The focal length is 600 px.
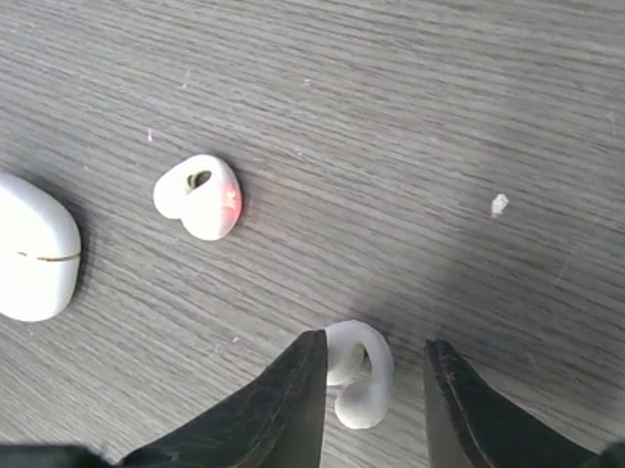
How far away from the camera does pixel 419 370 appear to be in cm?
15.1

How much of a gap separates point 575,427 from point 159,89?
0.152m

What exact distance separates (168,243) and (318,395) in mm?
91

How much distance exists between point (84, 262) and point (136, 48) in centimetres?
7.6

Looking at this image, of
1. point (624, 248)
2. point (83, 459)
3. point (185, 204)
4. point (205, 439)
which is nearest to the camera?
point (83, 459)

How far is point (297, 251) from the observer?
0.170 m

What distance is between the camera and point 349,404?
0.507 feet

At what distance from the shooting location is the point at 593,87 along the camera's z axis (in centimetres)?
12.3

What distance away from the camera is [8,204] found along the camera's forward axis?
0.208 meters

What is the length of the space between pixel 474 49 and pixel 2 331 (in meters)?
0.215

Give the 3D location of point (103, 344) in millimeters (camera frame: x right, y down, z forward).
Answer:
(-74, 40, 220)

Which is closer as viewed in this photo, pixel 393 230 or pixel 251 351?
pixel 393 230

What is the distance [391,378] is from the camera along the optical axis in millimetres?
154

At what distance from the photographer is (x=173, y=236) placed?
19.5cm

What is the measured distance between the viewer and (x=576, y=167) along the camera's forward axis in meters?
0.126

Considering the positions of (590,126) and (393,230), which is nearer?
(590,126)

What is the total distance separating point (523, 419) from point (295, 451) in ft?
0.119

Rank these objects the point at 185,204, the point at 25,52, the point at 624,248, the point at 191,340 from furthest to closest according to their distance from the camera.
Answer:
the point at 25,52 → the point at 191,340 → the point at 185,204 → the point at 624,248

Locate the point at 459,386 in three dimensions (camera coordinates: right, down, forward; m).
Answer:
(0.026, 0.027, 0.104)

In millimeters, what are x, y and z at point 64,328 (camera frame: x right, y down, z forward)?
(-91, 35, 231)

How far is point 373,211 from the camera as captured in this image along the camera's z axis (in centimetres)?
15.5

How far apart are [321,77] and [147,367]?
11.5 cm
